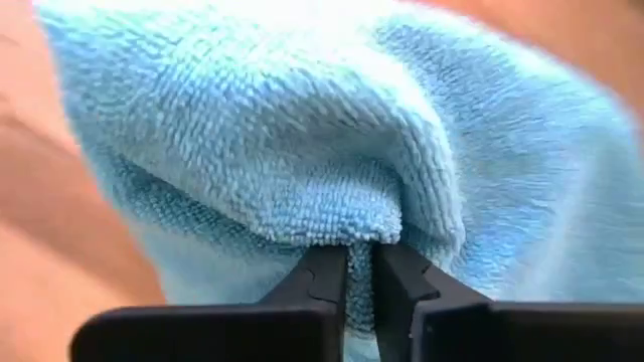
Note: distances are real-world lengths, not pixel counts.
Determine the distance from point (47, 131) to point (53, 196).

Just about 2.6 centimeters.

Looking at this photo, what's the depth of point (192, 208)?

It's 9.2 centimeters away.

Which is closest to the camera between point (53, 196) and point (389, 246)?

That would be point (389, 246).

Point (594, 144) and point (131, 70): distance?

The distance is about 15.6 centimeters.

